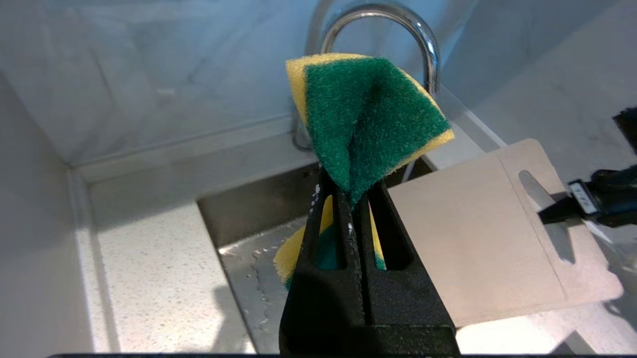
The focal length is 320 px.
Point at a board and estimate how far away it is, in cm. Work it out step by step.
Position in the image: (473, 233)
Opposite edges: (467, 161), (540, 312)
Apparent size = √((540 − 467)² + (312 − 161)²) = 168 px
Real size ≈ 21.2 cm
Depth = focal length × real size / apparent size = 320 × 21.2 / 168 = 40.4 cm
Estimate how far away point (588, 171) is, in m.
0.566
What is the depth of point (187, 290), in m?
0.460
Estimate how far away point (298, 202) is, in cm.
73.9
